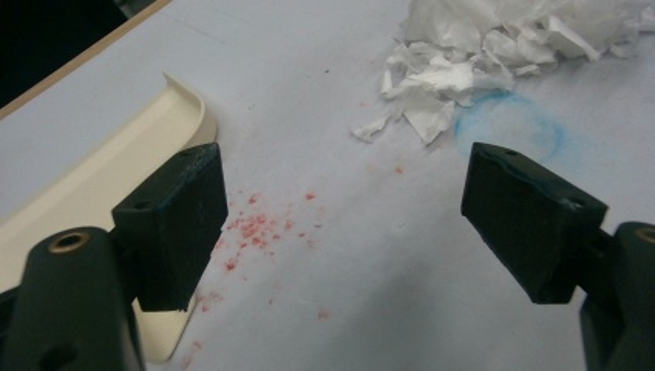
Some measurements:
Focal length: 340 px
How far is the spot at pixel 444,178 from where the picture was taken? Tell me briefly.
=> 0.153 meters or so.
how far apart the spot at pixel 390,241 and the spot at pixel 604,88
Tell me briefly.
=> It comes to 0.124 meters.
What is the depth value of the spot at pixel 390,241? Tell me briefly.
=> Its depth is about 0.144 meters.
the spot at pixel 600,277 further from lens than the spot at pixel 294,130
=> Nope.
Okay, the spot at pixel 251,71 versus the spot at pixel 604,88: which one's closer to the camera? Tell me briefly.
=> The spot at pixel 604,88 is in front.
